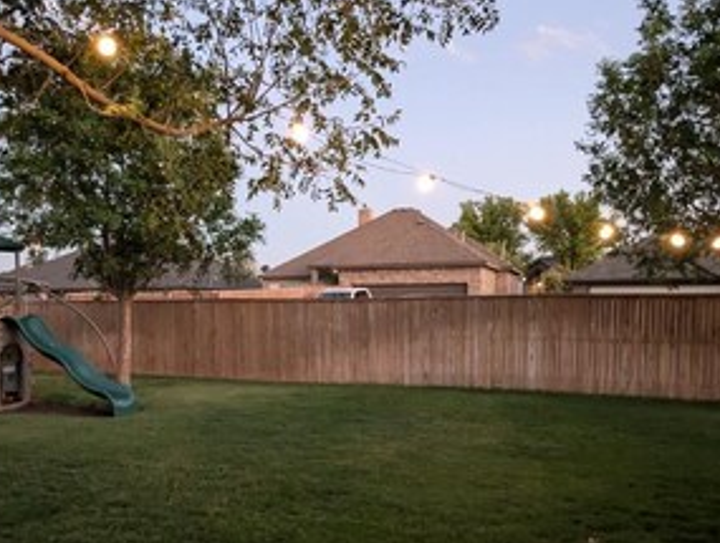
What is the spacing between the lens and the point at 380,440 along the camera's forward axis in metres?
8.84

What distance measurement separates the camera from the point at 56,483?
6.64 meters

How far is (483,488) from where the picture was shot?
6413 mm

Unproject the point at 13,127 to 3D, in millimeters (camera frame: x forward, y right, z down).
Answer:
(5327, -2666, -1078)

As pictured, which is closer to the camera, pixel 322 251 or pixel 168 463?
pixel 168 463

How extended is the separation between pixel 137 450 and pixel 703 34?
8.84m

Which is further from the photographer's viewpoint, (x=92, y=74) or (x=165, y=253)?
(x=165, y=253)

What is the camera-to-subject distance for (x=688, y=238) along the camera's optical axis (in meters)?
10.4

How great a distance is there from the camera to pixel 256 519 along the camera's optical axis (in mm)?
5414

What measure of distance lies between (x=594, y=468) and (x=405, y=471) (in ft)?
6.61

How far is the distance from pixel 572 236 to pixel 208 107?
36491mm

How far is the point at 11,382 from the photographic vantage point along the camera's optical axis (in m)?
12.9

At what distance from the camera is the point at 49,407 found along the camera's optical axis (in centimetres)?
1246

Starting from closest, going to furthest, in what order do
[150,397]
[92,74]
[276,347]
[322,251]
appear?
[92,74], [150,397], [276,347], [322,251]

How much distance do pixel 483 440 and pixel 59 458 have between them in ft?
17.3

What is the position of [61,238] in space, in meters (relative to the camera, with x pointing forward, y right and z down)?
(15.34, -6.71, -0.67)

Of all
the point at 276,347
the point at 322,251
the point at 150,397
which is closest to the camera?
the point at 150,397

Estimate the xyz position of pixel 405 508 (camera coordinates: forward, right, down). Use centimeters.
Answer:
(572, 38, 204)

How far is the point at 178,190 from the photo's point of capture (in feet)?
17.4

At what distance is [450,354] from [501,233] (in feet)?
103

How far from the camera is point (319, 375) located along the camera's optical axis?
53.5 ft

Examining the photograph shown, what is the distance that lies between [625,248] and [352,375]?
673 centimetres

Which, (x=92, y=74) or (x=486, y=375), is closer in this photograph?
(x=92, y=74)
